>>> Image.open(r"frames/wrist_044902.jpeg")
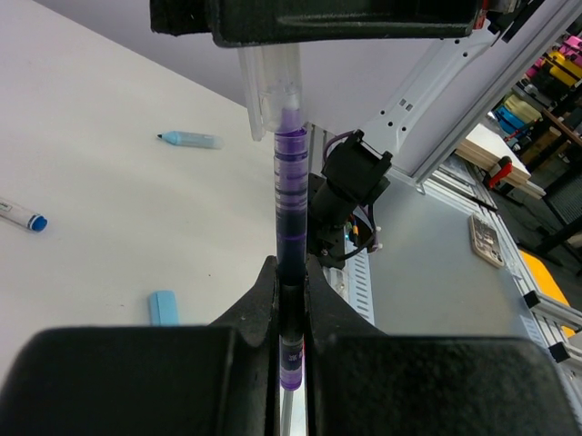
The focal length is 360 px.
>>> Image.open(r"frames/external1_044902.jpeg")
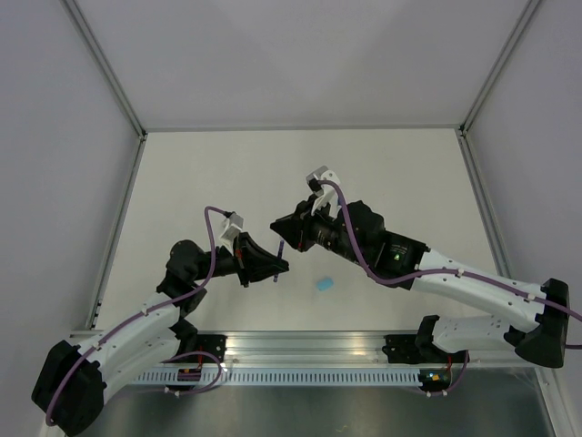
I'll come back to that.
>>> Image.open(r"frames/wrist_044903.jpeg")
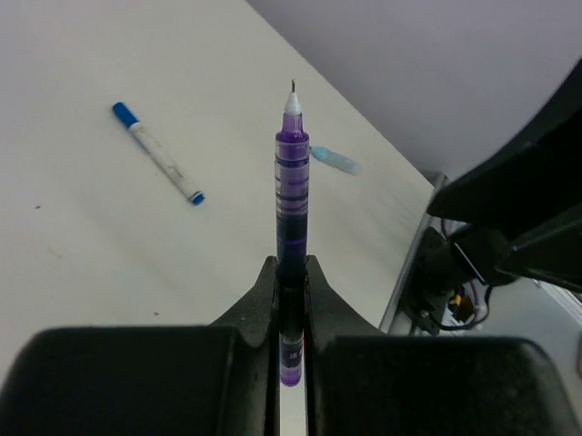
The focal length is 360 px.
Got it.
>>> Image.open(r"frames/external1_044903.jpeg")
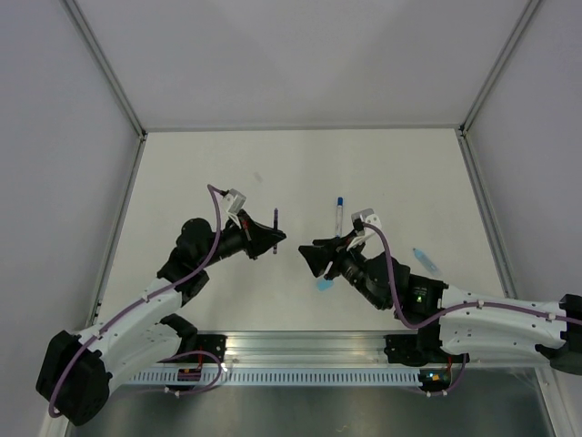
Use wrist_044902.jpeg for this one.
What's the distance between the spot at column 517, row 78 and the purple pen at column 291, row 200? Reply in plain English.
I'd say 784 mm.
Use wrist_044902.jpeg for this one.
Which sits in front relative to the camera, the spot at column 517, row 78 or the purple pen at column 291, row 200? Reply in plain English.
The nearer one is the purple pen at column 291, row 200.
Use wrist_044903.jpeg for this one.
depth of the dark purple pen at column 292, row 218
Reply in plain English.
It's 106 mm away.
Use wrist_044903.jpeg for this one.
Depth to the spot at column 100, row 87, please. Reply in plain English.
Approximately 404 mm.
